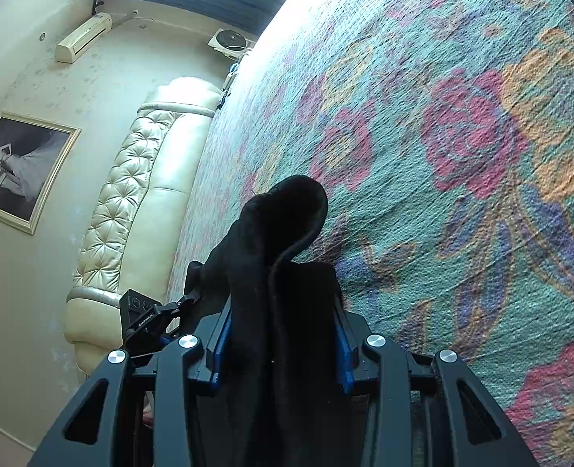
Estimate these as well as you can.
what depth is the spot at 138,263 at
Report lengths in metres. 1.065
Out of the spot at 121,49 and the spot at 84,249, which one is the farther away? spot at 121,49
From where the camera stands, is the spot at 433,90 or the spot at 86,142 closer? spot at 433,90
